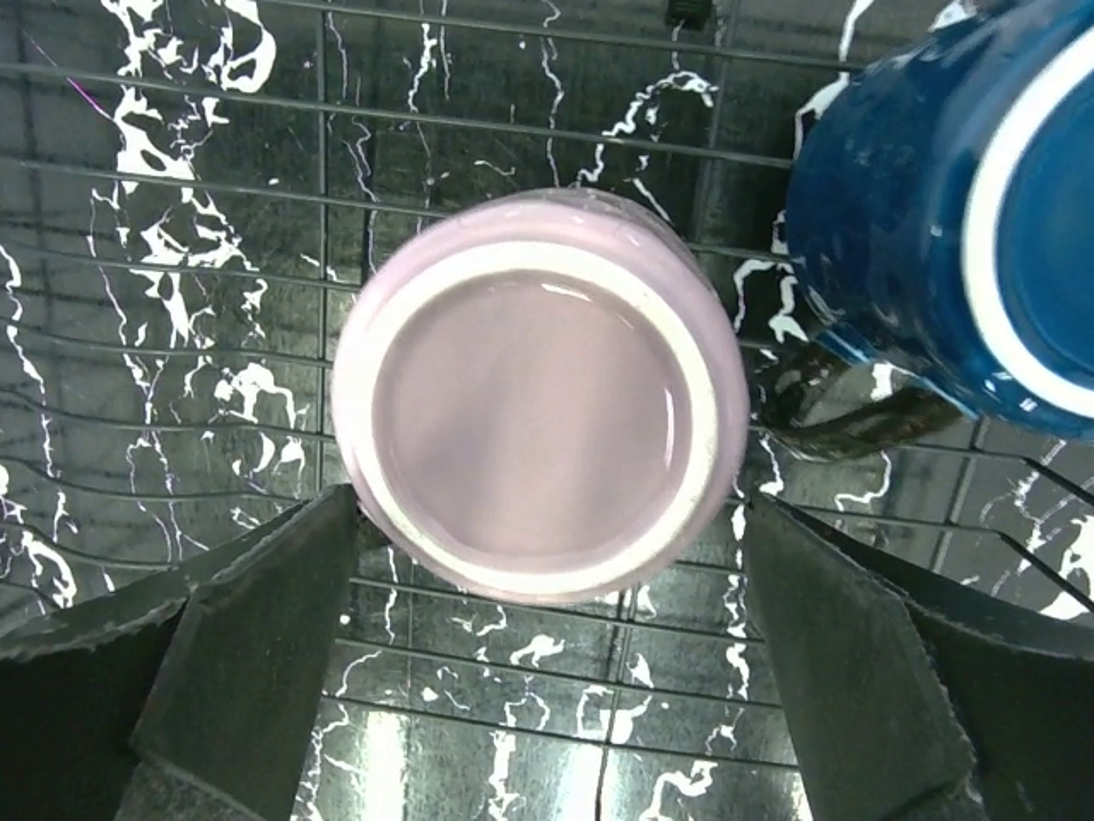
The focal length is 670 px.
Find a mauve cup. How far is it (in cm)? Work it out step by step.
Position in the image: (541, 392)
Endpoints: (347, 469), (732, 333)
Apparent size = √((732 - 347)² + (469 - 333)²) = 408 px
Physical size ≈ 7.7 cm
Depth = focal length × physical size / apparent size = 670 × 7.7 / 408 = 12.6 cm
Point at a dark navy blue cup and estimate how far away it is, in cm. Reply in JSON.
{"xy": [941, 206], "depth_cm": 11.1}
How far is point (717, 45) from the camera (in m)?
0.202
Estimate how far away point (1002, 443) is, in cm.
23.0
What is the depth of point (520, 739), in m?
0.285
